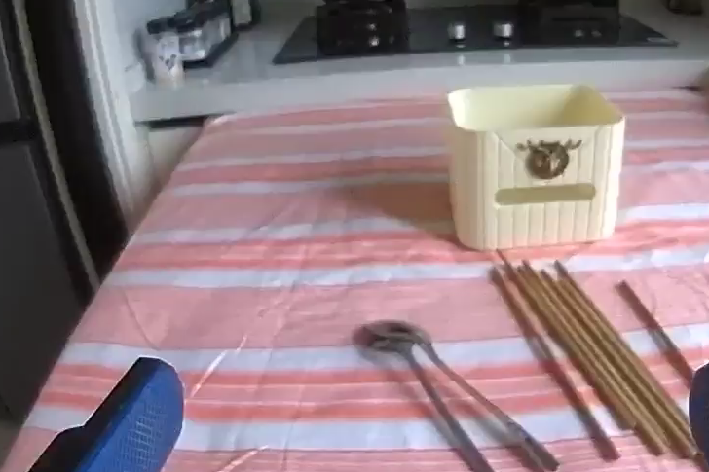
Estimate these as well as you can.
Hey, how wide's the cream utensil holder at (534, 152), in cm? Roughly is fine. 16
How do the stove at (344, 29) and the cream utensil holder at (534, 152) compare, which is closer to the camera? cream utensil holder
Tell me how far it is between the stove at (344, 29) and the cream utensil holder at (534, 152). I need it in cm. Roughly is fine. 73
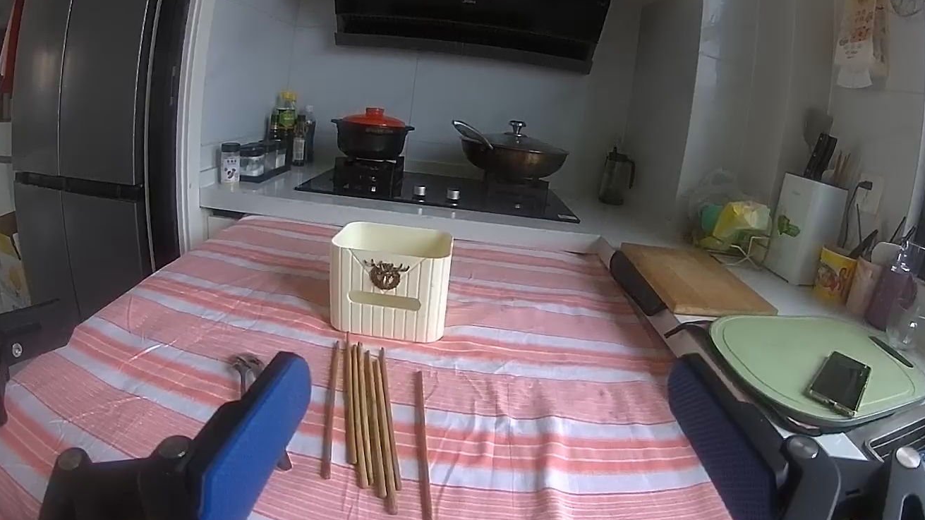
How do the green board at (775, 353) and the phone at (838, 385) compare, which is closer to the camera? phone
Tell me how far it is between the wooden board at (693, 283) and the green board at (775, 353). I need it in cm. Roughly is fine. 24
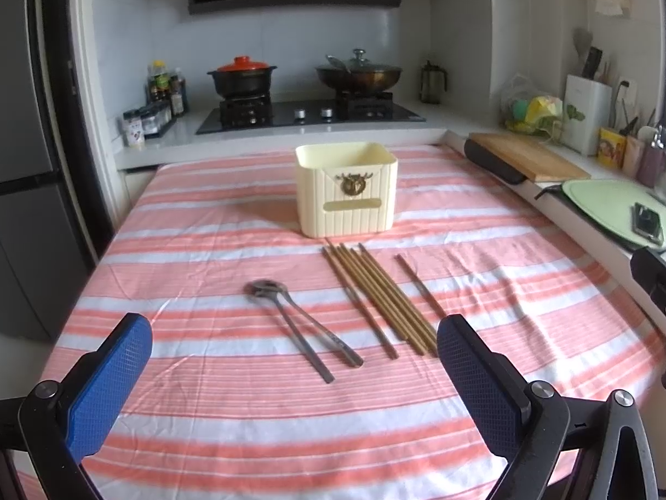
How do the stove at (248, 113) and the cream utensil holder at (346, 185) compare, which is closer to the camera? cream utensil holder
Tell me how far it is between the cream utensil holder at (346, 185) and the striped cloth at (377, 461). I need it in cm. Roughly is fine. 39
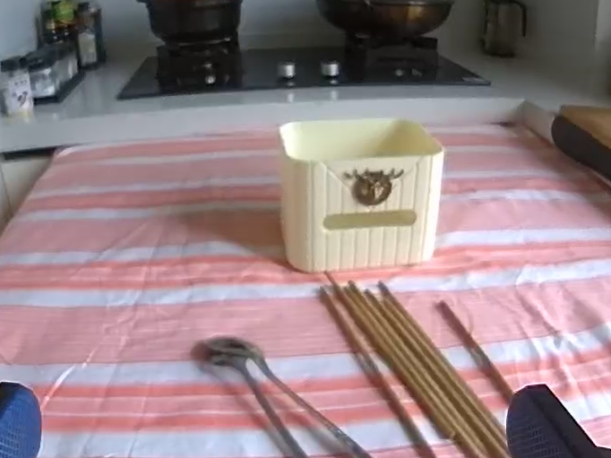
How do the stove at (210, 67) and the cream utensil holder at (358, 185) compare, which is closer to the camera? cream utensil holder
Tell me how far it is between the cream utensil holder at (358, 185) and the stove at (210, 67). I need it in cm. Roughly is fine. 72
